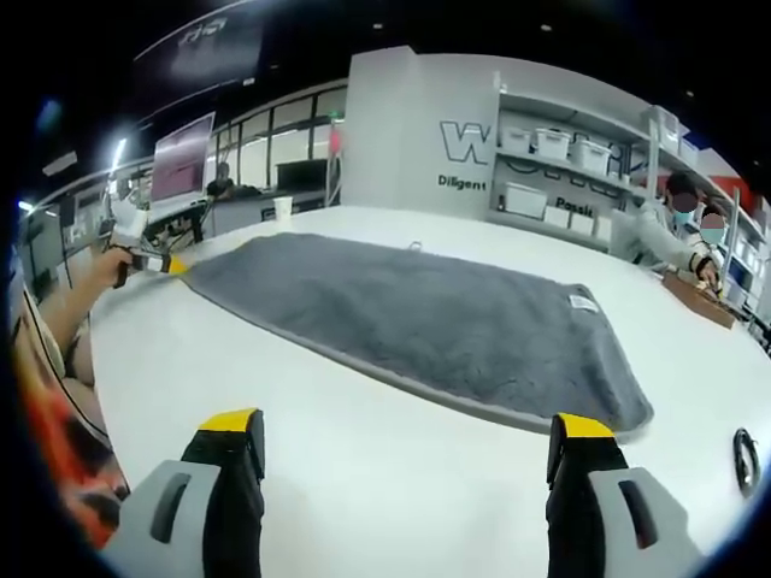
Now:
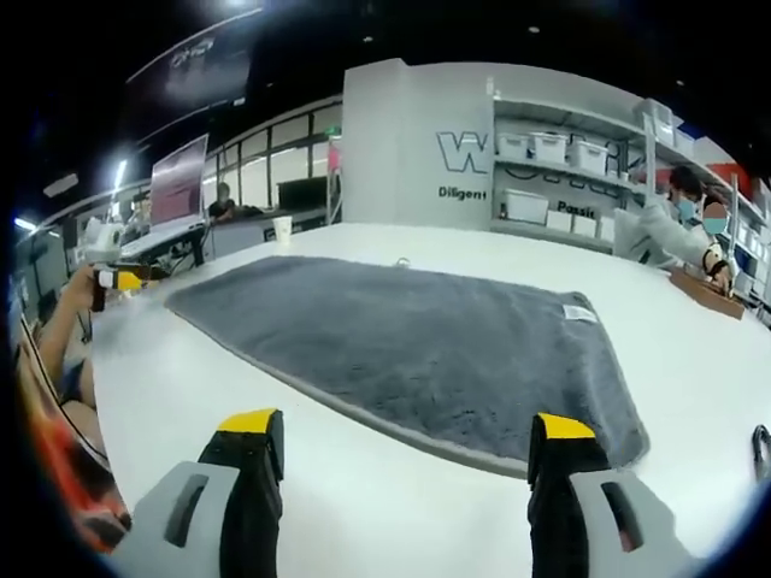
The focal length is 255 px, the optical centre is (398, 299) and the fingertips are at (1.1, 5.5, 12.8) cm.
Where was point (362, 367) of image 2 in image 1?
[381, 340]
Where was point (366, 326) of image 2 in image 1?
[381, 303]
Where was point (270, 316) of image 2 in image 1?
[286, 290]
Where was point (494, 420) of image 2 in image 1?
[512, 390]
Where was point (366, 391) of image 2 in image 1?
[389, 363]
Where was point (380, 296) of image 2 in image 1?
[394, 276]
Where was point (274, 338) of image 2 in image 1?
[291, 312]
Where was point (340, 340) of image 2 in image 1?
[357, 315]
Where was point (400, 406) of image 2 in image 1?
[421, 377]
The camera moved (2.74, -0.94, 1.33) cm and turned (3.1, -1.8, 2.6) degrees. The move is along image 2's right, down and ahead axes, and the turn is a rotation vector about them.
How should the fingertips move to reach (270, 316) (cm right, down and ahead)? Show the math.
Match in image 1: (286, 290)
Lens distortion: too large to triangulate
Estimated depth ≈ 30.3 cm
Right of the camera ≈ -16.8 cm
Down from the camera ≈ 2.1 cm
From the fingertips = (right, down, depth) - fingertips = (-16.8, 2.1, 30.3) - (1.1, 5.5, 12.8) = (-17.9, -3.4, 17.5) cm
Between the fingers? no
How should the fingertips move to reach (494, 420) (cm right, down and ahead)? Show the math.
Match in image 1: (512, 390)
Lens distortion: large, but it has little effect on this depth
Corrected for the turn = (512, 390) rotated by (-3.1, 1.8, -2.6) degrees = (529, 402)
Parallax in x = 529 - 494 = 35 px
Pixels from centre = 529 - 398 = 131 px
Depth = (focal length * move right - pixels from centre * move ahead) / parallax = (255 * 2.74 - 131 * 1.33) / 35 = (698.7 - 174.23) / 35 = 524.47 / 35 = 15.0 cm
Right of the camera ≈ 6.5 cm
Down from the camera ≈ 8.2 cm
From the fingertips = (right, down, depth) - fingertips = (6.5, 8.2, 15.0) - (1.1, 5.5, 12.8) = (5.4, 2.7, 2.2) cm
Between the fingers? no
